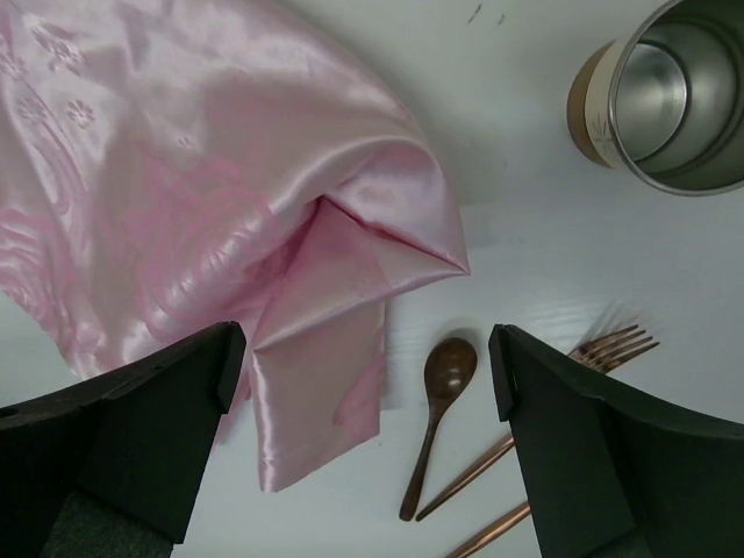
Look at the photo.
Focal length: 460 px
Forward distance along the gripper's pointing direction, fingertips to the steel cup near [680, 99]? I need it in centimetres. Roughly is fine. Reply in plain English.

The steel cup near [680, 99]: 15 cm.

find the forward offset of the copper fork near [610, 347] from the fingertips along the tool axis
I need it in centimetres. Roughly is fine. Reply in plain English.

Around 7 cm forward.

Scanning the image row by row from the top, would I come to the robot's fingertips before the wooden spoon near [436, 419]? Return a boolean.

True.

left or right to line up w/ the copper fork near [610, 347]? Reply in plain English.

Should be right.

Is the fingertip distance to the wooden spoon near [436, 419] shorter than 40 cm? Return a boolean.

True

